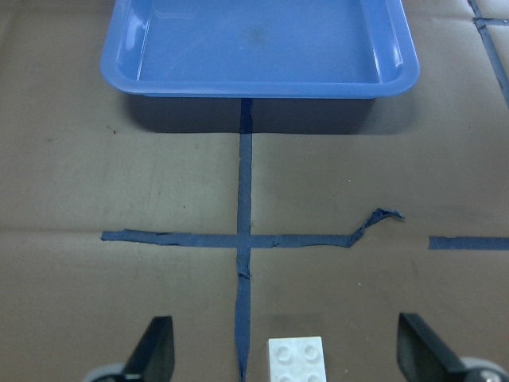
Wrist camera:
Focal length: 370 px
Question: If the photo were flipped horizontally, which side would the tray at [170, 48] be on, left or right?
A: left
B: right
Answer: B

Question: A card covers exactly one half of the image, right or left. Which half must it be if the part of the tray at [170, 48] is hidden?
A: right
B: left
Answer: B

